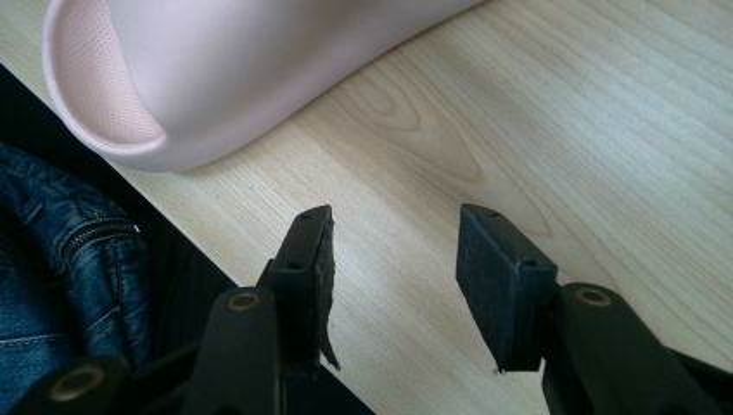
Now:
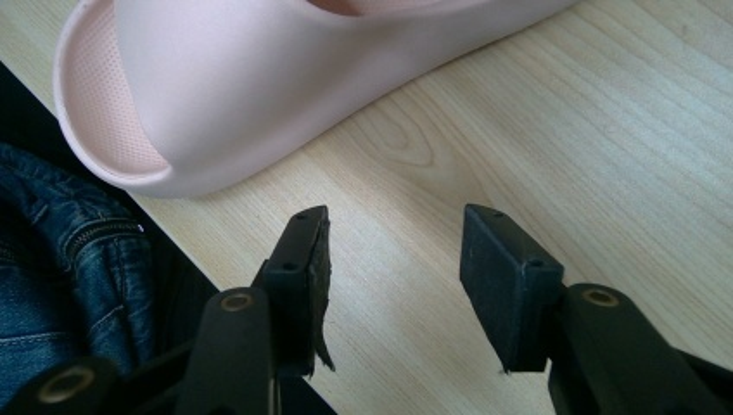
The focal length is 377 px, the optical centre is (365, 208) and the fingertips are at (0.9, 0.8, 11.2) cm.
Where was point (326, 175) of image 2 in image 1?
[317, 143]
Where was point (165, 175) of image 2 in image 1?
[159, 144]
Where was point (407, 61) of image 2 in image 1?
[390, 26]
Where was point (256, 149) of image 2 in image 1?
[248, 114]
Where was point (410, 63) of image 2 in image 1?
[394, 28]
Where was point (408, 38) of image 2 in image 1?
[392, 3]
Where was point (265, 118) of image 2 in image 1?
[254, 86]
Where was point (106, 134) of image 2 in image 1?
[98, 104]
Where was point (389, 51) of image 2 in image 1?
[374, 15]
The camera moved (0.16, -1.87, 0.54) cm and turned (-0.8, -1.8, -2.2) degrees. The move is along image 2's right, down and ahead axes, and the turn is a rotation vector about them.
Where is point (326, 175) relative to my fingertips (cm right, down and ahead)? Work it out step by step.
Match in image 1: (317, 143)
Lens distortion: small
With the camera's turn undone = (317, 143) rotated by (0.8, 1.8, 2.2) degrees = (332, 136)
Disparity in y = 136 - 175 = -39 px
Pixels from centre = 136 - 208 = -72 px
Depth = (focal length * move down - pixels from centre * move ahead) / disparity = (377 * (-1.87) - (-72) * 0.54) / (-39) = (-704.99 - (-38.88)) / (-39) = -666.11 / (-39) = 17.1 cm
Right of the camera = (x - centre x) * depth / focal length = (326 - 365) * 17.1 / 377 = -1.8 cm
Down from the camera = (y - centre y) * depth / focal length = (175 - 208) * 17.1 / 377 = -1.5 cm
From the fingertips = (right, down, depth) - fingertips = (-1.8, -1.5, 17.1) - (0.9, 0.8, 11.2) = (-2.7, -2.3, 5.9) cm
Is that point where the fingertips would close? no
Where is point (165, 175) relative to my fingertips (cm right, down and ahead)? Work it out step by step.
Match in image 1: (159, 144)
Lens distortion: small
With the camera's turn undone = (159, 144) rotated by (0.8, 1.8, 2.2) degrees = (176, 132)
Disparity in y = 132 - 175 = -43 px
Pixels from centre = 132 - 208 = -76 px
Depth = (focal length * move down - pixels from centre * move ahead) / disparity = (377 * (-1.87) - (-76) * 0.54) / (-43) = (-704.99 - (-41.04)) / (-43) = -663.95 / (-43) = 15.4 cm
Right of the camera = (x - centre x) * depth / focal length = (165 - 365) * 15.4 / 377 = -8.2 cm
Down from the camera = (y - centre y) * depth / focal length = (175 - 208) * 15.4 / 377 = -1.3 cm
From the fingertips = (right, down, depth) - fingertips = (-8.2, -1.3, 15.4) - (0.9, 0.8, 11.2) = (-9.1, -2.1, 4.2) cm
Is that point where the fingertips would close? no
